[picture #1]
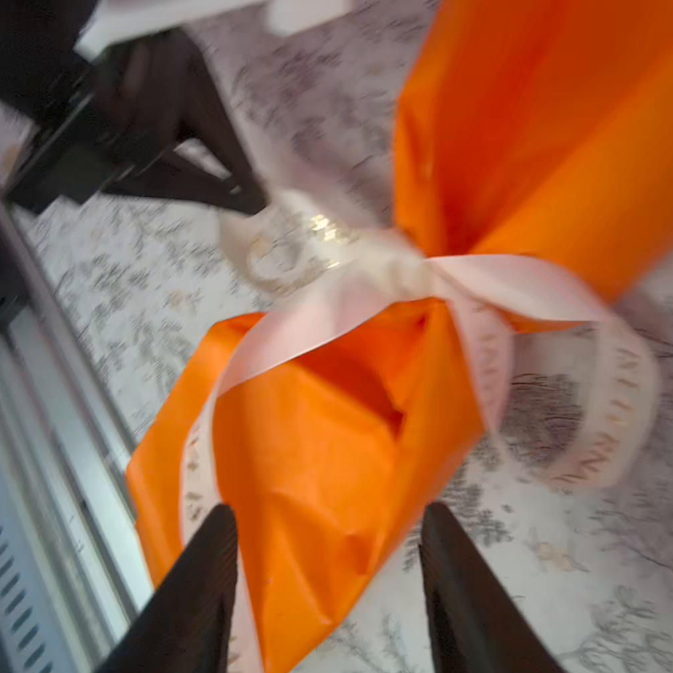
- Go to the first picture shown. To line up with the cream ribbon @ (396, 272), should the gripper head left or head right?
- Right.
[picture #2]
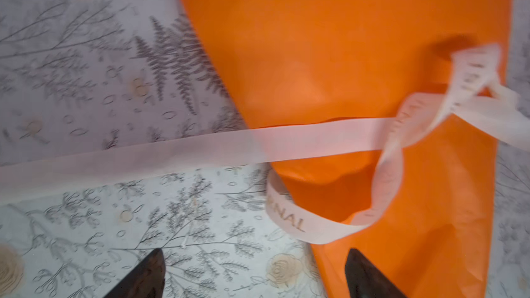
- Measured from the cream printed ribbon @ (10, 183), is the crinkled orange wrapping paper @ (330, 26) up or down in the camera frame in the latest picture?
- Up.
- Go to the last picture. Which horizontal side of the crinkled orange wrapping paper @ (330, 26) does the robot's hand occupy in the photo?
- Left.
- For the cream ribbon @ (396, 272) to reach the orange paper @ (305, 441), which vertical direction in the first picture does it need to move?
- Down.
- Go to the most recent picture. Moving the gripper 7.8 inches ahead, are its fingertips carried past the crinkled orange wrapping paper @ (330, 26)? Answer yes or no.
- Yes.
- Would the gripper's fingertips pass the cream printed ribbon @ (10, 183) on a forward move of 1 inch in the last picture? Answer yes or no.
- No.
